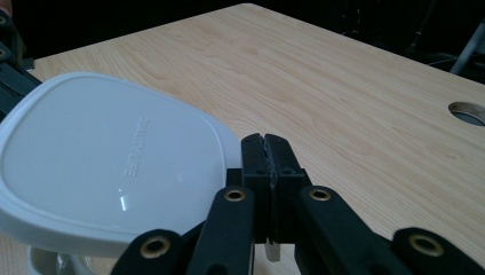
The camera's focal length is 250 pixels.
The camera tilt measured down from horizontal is 44 deg.
